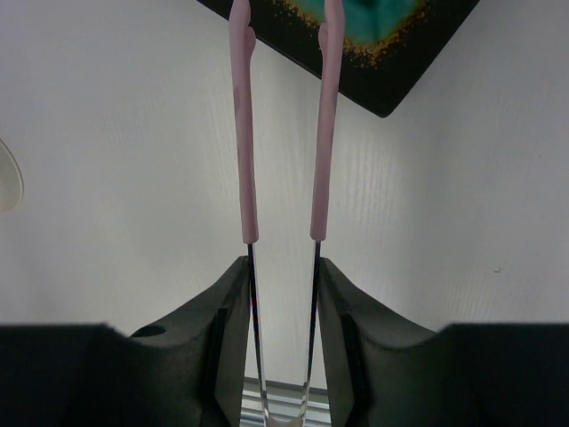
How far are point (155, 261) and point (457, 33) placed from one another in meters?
0.309

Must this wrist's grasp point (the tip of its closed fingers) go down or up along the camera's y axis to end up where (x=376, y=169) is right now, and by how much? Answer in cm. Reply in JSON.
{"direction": "up", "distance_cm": 5.3}

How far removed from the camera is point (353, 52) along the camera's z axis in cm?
19.7

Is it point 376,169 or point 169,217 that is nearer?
point 376,169

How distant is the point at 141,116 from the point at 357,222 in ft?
0.605

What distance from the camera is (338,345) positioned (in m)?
0.085

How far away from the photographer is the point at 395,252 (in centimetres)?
27.9

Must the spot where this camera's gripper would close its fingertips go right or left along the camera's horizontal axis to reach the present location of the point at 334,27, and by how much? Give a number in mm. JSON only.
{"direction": "right", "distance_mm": 18}

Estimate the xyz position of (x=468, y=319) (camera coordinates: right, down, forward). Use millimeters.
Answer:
(156, 89, 300)

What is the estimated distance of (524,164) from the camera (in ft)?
0.735

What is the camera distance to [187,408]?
6.1cm

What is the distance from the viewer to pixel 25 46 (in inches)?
9.91

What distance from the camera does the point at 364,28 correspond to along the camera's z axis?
0.192 meters

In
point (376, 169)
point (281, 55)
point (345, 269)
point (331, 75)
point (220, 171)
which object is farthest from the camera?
point (345, 269)

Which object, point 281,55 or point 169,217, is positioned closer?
point 281,55

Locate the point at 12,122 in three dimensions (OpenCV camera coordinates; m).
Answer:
(-0.232, -0.080, 0.290)

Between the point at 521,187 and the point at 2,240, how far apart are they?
0.492m

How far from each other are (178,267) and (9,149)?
0.594 feet

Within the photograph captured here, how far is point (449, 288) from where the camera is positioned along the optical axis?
28.7 cm

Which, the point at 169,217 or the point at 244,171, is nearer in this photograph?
the point at 244,171

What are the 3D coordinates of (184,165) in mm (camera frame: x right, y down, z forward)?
(-83, -42, 277)

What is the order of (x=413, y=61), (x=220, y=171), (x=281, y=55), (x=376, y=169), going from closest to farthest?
1. (x=413, y=61)
2. (x=281, y=55)
3. (x=376, y=169)
4. (x=220, y=171)

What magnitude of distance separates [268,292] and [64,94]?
0.773 feet

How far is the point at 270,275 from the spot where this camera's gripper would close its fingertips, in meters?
0.174

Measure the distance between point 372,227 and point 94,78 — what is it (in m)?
0.237

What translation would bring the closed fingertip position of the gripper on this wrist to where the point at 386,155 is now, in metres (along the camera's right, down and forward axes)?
(0.069, -0.062, 0.090)

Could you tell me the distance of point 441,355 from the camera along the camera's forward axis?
0.121 ft
